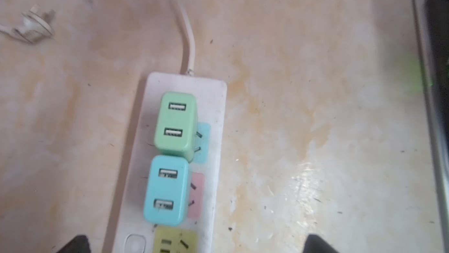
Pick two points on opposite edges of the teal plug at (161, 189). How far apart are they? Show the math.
Real size ~ 2.7 cm
Edges: (147, 187), (188, 193)
Size in pixels = sqrt((188 - 147)**2 + (193 - 187)**2) = 41 px
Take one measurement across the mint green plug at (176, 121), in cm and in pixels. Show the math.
Real size ~ 4.2 cm
Edges: (173, 155), (180, 92)
Size in pixels = sqrt((180 - 173)**2 + (155 - 92)**2) = 63 px
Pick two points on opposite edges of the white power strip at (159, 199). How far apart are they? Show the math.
Real size ~ 7.8 cm
Edges: (122, 195), (215, 206)
Size in pixels = sqrt((215 - 122)**2 + (206 - 195)**2) = 94 px
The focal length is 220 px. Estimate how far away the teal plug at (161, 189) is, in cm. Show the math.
Distance = focal length * real size / size in pixels = 220 * 2.7 / 41 = 14.5 cm
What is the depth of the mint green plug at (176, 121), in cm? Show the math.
Distance = focal length * real size / size in pixels = 220 * 4.2 / 63 = 14.7 cm
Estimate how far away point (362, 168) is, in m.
0.213
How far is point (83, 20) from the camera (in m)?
0.273
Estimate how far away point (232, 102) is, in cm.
23.7
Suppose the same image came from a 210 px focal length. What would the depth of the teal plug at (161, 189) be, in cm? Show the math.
Distance = focal length * real size / size in pixels = 210 * 2.7 / 41 = 13.8 cm
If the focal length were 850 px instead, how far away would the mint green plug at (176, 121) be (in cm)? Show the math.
Distance = focal length * real size / size in pixels = 850 * 4.2 / 63 = 56.7 cm
